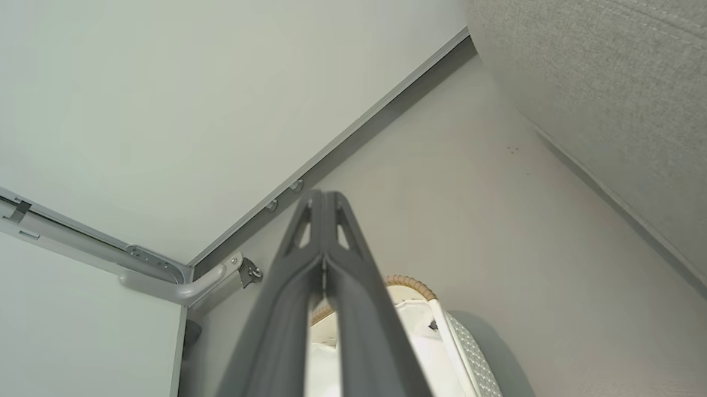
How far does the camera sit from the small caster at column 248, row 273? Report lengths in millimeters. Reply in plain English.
Its depth is about 846 mm.

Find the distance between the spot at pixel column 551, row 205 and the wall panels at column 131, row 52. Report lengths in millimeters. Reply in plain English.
Somewhere around 714 mm.

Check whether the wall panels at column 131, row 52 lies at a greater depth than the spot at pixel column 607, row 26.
yes

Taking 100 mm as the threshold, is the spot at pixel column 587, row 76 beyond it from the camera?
yes

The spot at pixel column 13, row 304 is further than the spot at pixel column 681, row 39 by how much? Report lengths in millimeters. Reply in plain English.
The spot at pixel column 13, row 304 is farther by 393 mm.

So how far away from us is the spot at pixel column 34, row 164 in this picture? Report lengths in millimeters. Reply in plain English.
Depth: 686 mm.

